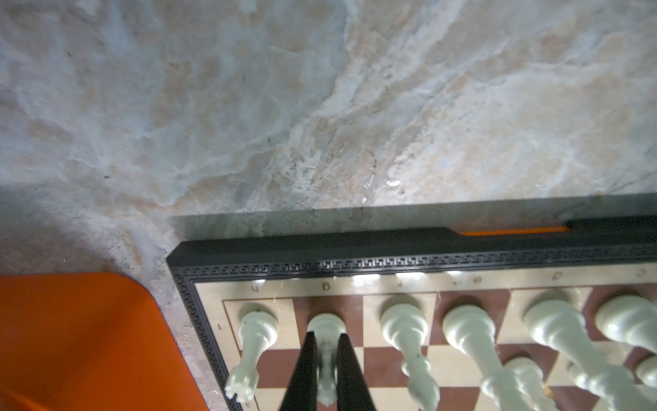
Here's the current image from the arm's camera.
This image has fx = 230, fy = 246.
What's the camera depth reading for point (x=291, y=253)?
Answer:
Around 9 cm.
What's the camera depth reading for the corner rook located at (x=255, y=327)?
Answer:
Around 10 cm.
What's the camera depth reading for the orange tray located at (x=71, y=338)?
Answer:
Around 9 cm.
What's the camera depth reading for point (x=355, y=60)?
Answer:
Around 8 cm.
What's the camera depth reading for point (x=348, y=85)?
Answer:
Around 8 cm.
